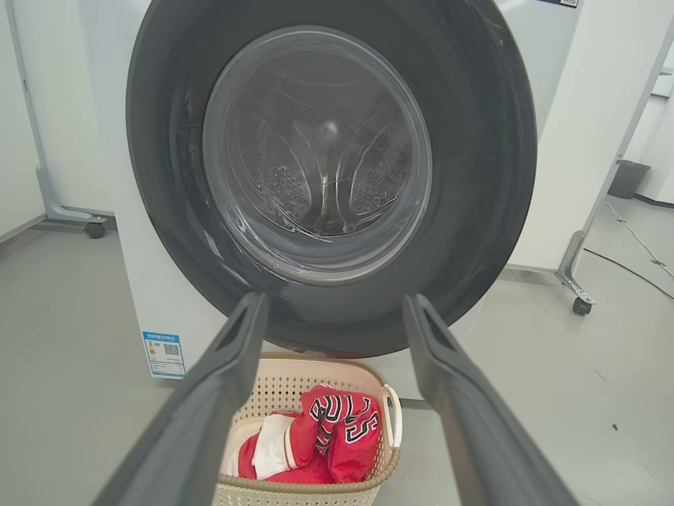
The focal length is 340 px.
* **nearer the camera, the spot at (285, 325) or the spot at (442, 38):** the spot at (442, 38)
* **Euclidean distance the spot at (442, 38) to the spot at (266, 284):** 340 mm
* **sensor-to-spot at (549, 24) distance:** 387 mm
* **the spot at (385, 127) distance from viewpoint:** 423 mm
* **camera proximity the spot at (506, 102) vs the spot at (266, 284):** the spot at (506, 102)
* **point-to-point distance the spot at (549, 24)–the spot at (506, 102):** 201 mm
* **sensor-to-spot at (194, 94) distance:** 394 mm
